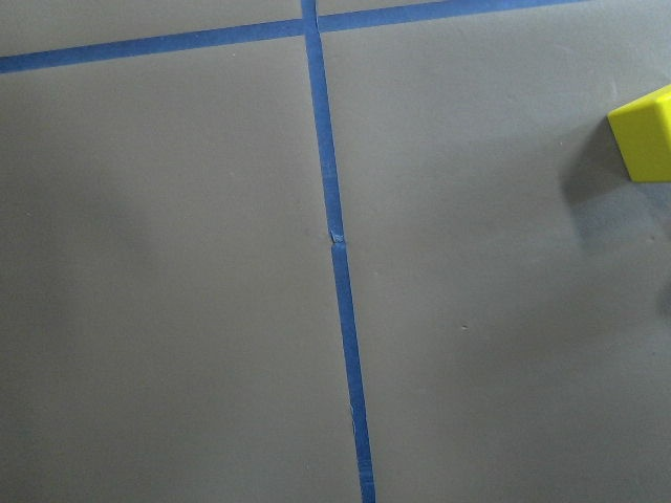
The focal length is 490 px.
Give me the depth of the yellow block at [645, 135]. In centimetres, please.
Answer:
about 28.2 centimetres
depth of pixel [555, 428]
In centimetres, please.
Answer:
about 33.9 centimetres
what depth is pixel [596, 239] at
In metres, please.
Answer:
about 0.322 metres
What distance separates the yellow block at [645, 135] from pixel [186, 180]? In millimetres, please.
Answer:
about 279 millimetres
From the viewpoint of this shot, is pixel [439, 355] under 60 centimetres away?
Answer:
yes
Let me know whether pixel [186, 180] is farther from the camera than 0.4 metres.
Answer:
no
